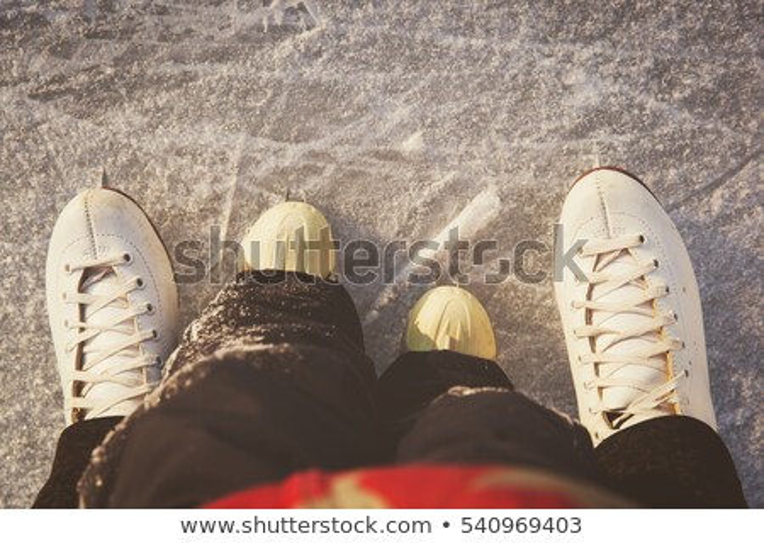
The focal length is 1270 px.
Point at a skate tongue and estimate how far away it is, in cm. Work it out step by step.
Position in the image: (627, 345)
Edge pixels: (622, 251), (629, 425)
Apparent span = √((629 - 622)² + (425 - 251)²) = 174 px
Physical span ≈ 13.1 cm
Distance from the camera = focal length · physical span / apparent span = 1270 · 13.1 / 174 = 95.6 cm
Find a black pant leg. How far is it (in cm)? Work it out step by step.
Position in the image: (248, 401)
Edge pixels: (85, 503), (360, 330)
Apparent span = √((360 - 85)² + (503 - 330)²) = 325 px
Physical span ≈ 19.9 cm
Distance from the camera = focal length · physical span / apparent span = 1270 · 19.9 / 325 = 77.8 cm
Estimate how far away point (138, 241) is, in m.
1.001
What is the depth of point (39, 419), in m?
1.012
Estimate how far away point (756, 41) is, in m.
1.013
